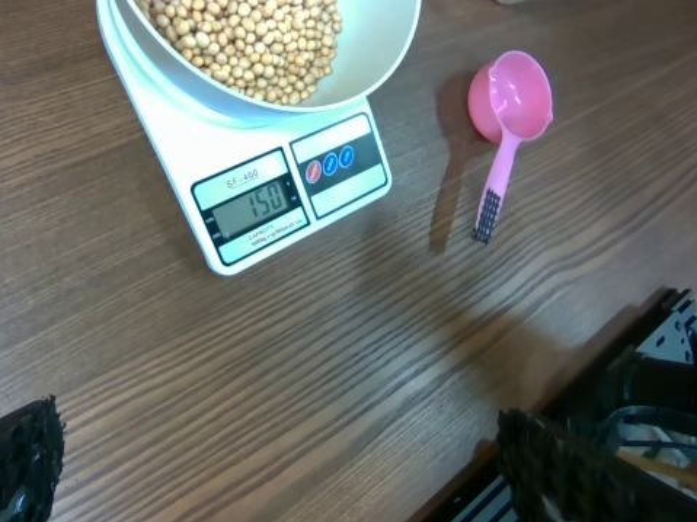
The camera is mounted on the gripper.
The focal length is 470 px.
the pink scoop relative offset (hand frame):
Right by 188 millimeters / up by 26 millimeters / forward by 361 millimeters.
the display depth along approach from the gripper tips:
216 millimeters.
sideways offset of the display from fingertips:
Left by 21 millimeters.
